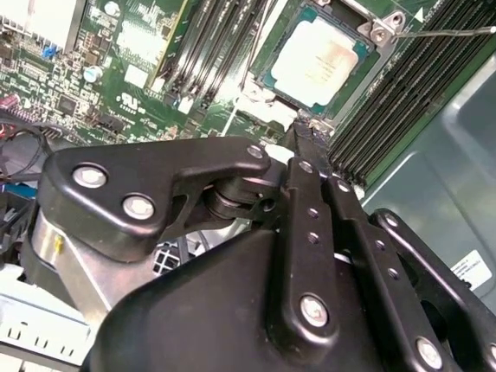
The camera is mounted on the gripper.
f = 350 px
Cropping steadily from the right border, which object starts losing pixels first: the thin metal lever or the cpu? The thin metal lever
An arrow drawn on the photo from the cpu to the thin metal lever points which way horizontally, left or right? Right
